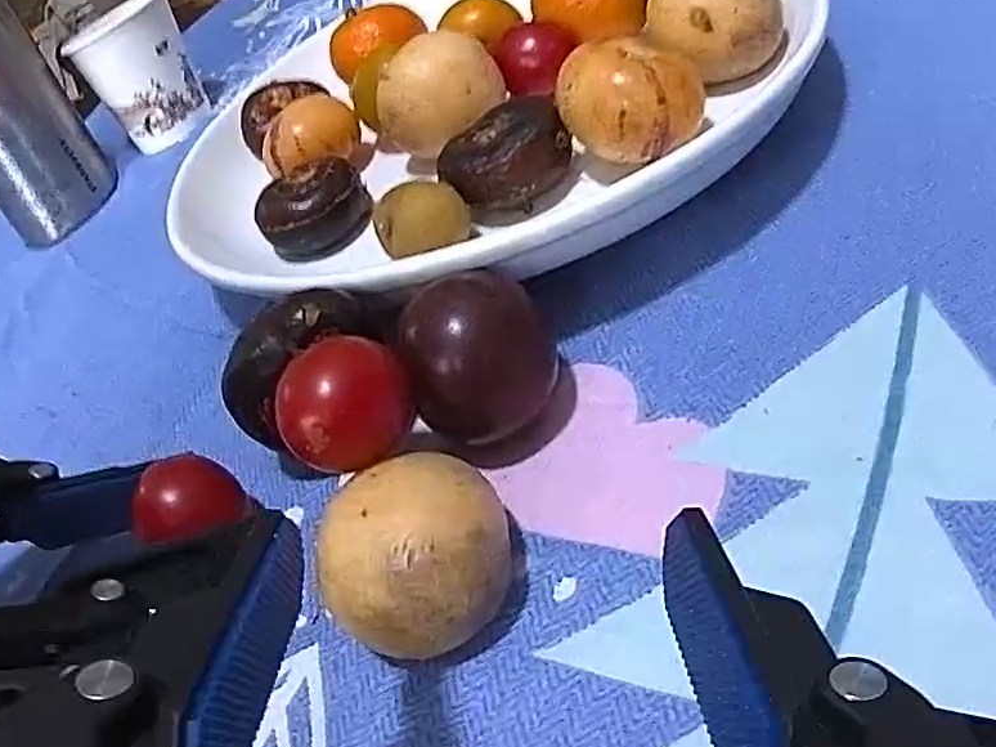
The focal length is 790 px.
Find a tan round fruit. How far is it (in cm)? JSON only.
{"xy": [413, 542], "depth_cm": 14.9}
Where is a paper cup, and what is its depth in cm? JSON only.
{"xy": [134, 61], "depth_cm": 40.1}
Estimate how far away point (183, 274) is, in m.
0.316
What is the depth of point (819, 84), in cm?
25.4
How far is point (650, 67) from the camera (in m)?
0.210
